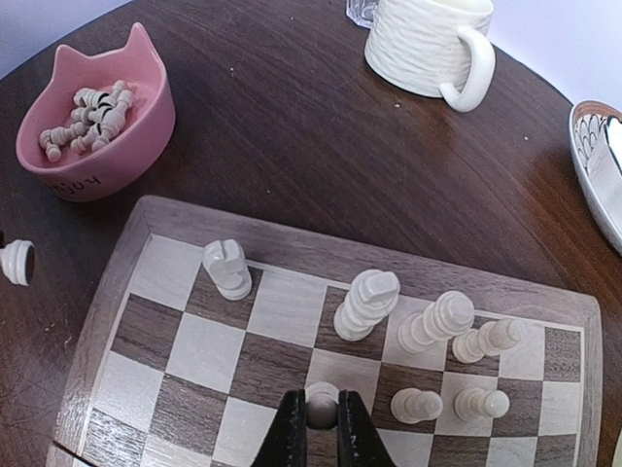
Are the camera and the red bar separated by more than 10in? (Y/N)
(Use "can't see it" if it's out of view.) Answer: can't see it
Locate a pawn with one point. (Use "can't see it" if it's out of view.) Answer: (321, 399)
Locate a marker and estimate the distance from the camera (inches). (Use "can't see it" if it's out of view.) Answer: can't see it
What's the z-distance of the spot at (82, 335) from the camera (inches)? Answer: 5.1in.
